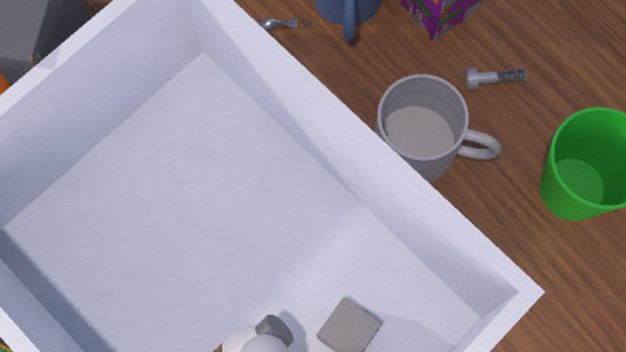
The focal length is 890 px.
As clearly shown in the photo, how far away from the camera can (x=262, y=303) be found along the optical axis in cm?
81.4

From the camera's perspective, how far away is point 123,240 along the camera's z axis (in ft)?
2.73

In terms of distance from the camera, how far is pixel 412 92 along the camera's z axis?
2.702 ft

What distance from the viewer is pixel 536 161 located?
33.40 inches

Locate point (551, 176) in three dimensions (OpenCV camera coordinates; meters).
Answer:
(0.205, 0.001, 0.758)

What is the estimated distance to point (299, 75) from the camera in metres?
0.69

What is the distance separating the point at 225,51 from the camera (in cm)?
80.4

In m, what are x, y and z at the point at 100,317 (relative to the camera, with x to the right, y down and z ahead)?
(-0.193, 0.128, 0.813)

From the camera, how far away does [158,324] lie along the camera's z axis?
0.81m

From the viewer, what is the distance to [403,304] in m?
0.81

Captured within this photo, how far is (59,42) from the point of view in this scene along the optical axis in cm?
74.3
